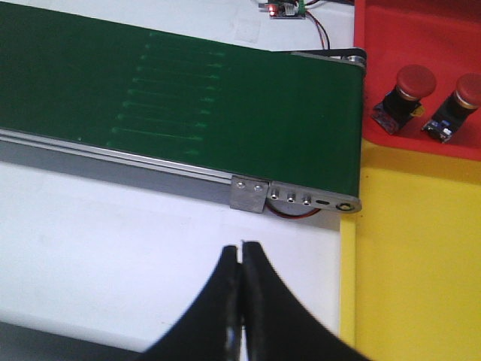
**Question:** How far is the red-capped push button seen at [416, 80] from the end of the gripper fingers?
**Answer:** About 13 in

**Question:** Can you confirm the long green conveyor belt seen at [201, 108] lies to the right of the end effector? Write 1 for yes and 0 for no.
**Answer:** 0

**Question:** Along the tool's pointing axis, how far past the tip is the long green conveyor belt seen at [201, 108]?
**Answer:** About 10 in

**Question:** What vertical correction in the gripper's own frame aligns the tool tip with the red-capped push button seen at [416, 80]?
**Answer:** 1 in up

